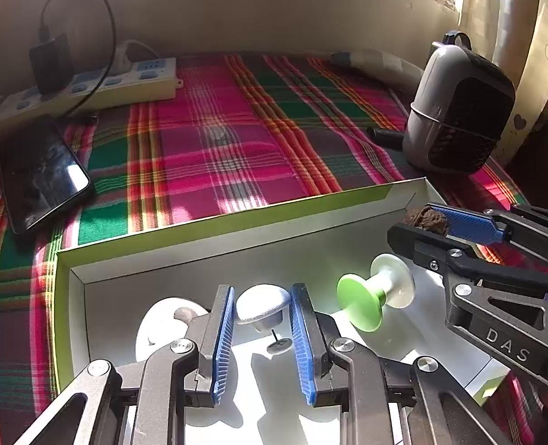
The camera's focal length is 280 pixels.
Give me the depth of the white disc @ (x=156, y=330). In cm, please. Roughly is fine.
=> That's 11 cm.
What distance separates the grey desk fan @ (x=455, y=110) from the camera in cm? Roughly is fine.
=> Approximately 19 cm.
I'm wondering how far the power strip @ (x=134, y=91) is from the black phone @ (x=41, y=177). In cm, please. Roughly is fine.
=> About 14 cm.
From this vantage point, how far off is the black phone @ (x=41, y=177) in cm? Roughly is fine.
=> About 16 cm from the camera.
I want the depth gap: how far behind point (x=400, y=269) is the power strip @ (x=134, y=91) in cm? Roughly is fine.
=> It's 11 cm farther away.
How much more distant from the viewpoint is the walnut @ (x=425, y=216) than the small white round-capped knob @ (x=264, y=306) in cm? Roughly is fine.
=> 4 cm, approximately.
